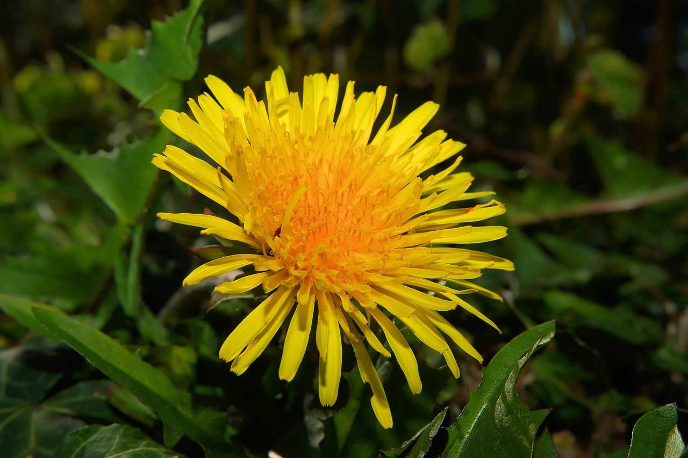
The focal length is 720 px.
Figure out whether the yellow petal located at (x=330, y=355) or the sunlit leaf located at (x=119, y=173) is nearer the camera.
It's the yellow petal.
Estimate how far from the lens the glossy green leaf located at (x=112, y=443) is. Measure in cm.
Close to 8.7 centimeters.
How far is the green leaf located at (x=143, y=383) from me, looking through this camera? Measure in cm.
About 8.5 centimeters.
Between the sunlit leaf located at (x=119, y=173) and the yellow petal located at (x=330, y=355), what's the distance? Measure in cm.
About 4.7 centimeters.
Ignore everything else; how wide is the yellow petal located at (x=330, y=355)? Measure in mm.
Best guess: 2 millimeters.
